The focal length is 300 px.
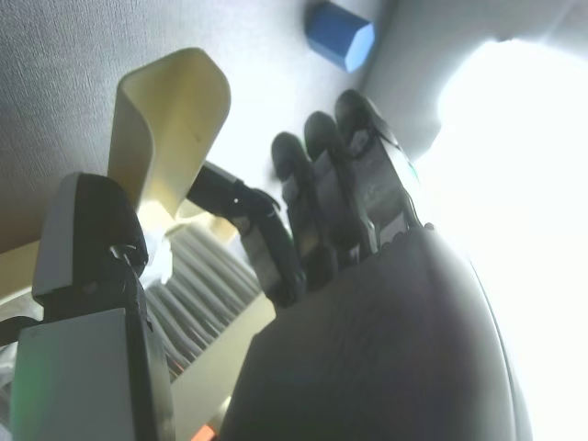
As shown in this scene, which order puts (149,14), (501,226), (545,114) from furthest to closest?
1. (501,226)
2. (545,114)
3. (149,14)

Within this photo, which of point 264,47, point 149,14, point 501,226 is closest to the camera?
point 149,14

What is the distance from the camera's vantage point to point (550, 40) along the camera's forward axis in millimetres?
219

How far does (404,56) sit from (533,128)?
13.7cm

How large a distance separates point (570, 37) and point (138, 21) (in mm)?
276

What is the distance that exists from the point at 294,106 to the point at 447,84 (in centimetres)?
15.1

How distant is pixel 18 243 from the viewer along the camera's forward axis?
137 millimetres

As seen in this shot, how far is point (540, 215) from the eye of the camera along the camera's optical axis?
1.007 feet

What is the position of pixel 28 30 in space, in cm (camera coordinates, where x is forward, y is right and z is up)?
(9.4, -9.3, 6.7)

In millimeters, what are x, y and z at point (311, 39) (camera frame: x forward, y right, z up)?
(207, -2, 134)

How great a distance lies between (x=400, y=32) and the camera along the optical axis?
29.0 cm

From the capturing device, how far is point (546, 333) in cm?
39.5

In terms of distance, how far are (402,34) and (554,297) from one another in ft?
1.117

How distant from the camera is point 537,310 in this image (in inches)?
14.98

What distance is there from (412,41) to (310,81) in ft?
0.388

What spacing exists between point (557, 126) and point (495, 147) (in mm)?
52

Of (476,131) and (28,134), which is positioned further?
(476,131)

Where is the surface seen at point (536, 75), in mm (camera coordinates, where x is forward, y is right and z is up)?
(238, 177, 127)

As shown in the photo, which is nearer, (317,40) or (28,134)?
(28,134)

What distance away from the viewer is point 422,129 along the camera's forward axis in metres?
0.328

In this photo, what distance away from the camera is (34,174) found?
124 millimetres

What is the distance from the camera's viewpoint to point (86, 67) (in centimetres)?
11.6

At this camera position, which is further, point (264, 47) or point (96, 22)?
point (264, 47)
